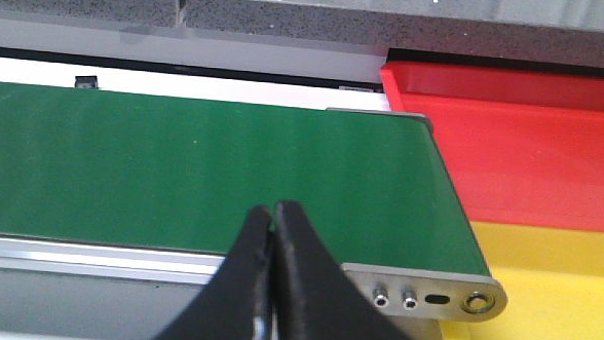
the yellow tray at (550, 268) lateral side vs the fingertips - Right
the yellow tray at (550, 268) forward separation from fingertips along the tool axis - 18.4 cm
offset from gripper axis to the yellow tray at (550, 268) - Right by 18.1 cm, down by 15.1 cm
